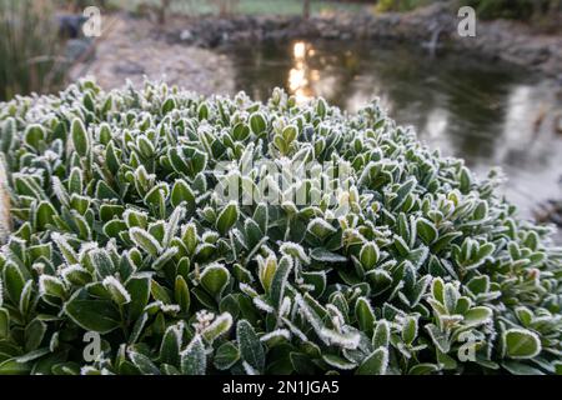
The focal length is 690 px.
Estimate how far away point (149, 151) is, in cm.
34.2
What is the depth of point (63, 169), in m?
0.35
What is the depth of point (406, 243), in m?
0.33
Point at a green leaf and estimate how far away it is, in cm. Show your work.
Pixel: (93, 314)
Opposite edges: (64, 306), (120, 321)
Size in pixels = sqrt((120 - 64)**2 + (321 - 306)**2) = 58 px
Actual size ~ 2.6 cm
Distance = focal length * actual size / size in pixels = 690 * 2.6 / 58 = 30.9 cm
